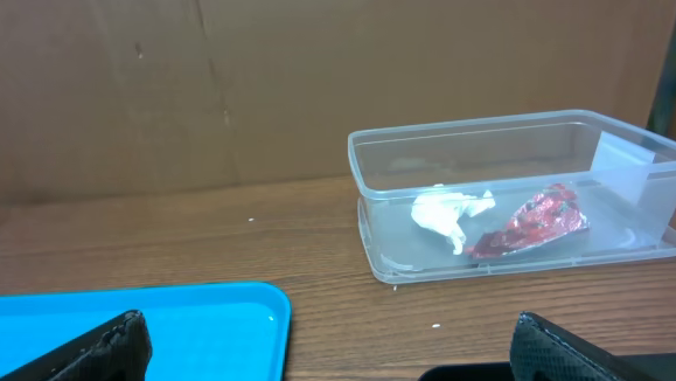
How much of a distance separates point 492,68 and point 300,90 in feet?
0.94

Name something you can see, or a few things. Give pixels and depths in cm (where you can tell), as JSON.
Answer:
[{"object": "clear tub", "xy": [384, 206]}, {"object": "red wrapper", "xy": [536, 221], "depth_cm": 36.0}, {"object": "crumpled white napkin", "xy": [448, 212], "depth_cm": 34.5}, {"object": "teal serving tray", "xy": [209, 341], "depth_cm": 33.1}]

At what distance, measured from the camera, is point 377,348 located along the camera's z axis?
1.030ft

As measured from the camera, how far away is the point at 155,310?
14.65 inches

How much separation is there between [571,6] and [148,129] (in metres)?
0.65

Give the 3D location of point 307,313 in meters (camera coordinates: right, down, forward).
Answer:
(-0.029, 0.116, 0.357)

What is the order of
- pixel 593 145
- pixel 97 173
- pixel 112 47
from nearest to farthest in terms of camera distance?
pixel 593 145, pixel 112 47, pixel 97 173

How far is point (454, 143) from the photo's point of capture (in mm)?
499

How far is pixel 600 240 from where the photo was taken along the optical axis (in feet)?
1.25

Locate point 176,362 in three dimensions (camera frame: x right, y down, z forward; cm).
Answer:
(-13.6, 14.5, 31.3)

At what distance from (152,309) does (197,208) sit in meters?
0.22

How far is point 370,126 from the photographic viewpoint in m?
0.60

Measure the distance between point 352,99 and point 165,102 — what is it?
286 mm

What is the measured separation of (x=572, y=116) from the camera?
48.6cm

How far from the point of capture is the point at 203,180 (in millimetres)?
634

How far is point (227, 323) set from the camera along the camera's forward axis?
350 mm

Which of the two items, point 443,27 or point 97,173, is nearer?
point 443,27

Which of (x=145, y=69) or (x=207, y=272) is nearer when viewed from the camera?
(x=207, y=272)
